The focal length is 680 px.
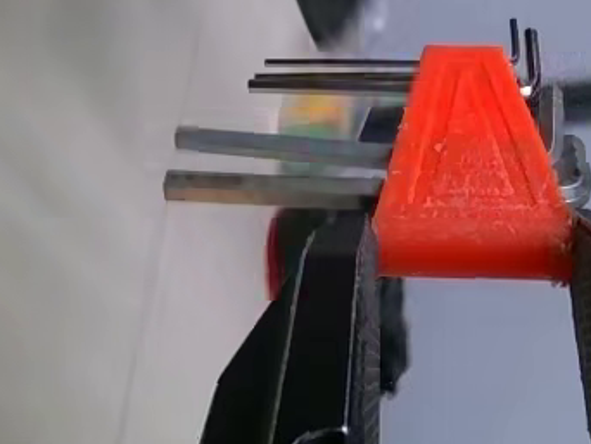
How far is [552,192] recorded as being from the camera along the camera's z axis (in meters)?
0.10

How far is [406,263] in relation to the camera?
10.0 centimetres

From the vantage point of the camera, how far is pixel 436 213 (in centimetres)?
9.9

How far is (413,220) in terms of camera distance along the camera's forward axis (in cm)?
9.9

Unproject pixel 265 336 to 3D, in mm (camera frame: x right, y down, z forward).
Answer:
(-3, 12, 72)

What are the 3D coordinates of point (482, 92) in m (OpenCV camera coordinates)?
(0.035, -0.024, 0.125)

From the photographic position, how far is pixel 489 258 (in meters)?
0.10

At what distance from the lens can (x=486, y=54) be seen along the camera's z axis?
0.14 metres

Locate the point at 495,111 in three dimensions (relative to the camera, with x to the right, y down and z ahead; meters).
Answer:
(0.036, -0.020, 0.119)

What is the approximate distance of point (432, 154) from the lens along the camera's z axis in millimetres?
112

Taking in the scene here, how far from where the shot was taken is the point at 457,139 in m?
0.12

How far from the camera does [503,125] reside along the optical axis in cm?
11.6
